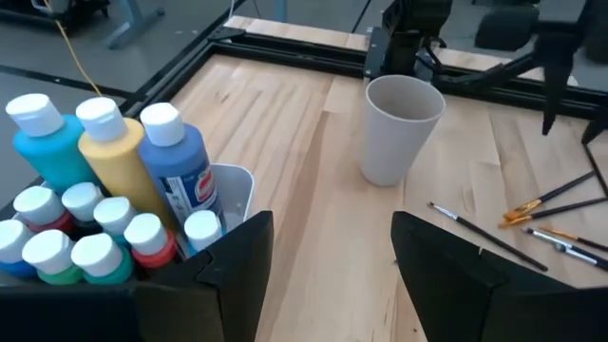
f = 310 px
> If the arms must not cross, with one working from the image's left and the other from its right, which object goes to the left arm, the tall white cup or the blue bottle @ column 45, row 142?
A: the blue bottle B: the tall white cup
A
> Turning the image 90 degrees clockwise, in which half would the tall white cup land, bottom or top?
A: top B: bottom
B
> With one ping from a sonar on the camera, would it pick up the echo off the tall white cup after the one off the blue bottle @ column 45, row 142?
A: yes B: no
A
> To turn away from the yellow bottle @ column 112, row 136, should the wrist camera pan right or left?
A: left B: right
B
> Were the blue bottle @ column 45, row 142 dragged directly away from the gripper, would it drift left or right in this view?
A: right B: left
B
